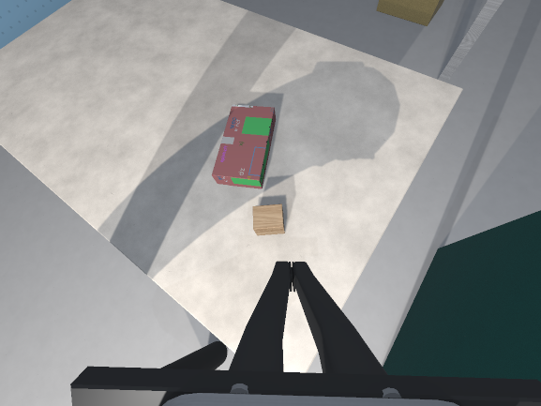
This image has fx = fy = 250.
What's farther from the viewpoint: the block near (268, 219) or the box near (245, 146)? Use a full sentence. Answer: Between the block near (268, 219) and the box near (245, 146), the one lying at greater depth is the box.
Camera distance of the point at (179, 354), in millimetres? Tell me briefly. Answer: The depth at the point at (179, 354) is 1071 millimetres.
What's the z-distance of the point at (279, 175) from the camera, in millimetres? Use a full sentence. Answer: The point at (279, 175) lies at roughly 465 millimetres from the camera.
